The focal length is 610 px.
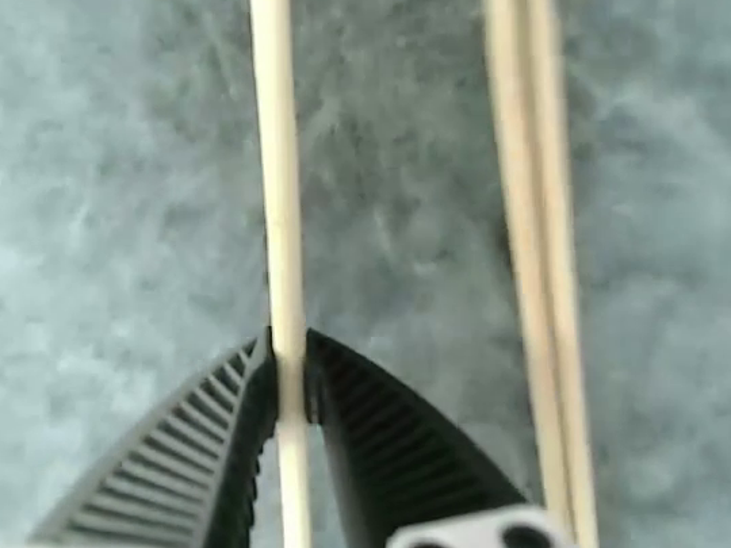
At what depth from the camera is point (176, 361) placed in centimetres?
14.6

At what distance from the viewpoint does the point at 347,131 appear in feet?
0.421

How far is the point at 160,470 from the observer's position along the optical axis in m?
0.088

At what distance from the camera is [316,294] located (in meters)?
0.141

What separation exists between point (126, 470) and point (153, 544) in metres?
0.016

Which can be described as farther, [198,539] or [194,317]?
[194,317]

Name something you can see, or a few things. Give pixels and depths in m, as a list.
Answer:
- slanted chopstick (271,152): 0.116 m

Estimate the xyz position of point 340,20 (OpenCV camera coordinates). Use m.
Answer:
(-0.005, -0.050, 0.121)

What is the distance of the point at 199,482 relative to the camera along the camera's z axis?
0.284ft

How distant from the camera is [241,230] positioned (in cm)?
13.6

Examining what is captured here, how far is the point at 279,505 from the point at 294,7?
0.118 metres

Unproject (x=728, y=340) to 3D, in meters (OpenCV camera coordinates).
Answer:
(0.087, 0.016, 0.150)

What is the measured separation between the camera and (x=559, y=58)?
0.128 metres

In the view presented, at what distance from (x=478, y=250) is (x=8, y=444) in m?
0.126

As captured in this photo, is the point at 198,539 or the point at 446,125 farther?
the point at 446,125

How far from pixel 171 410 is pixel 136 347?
0.165 ft

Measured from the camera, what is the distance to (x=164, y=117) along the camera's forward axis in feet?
0.420
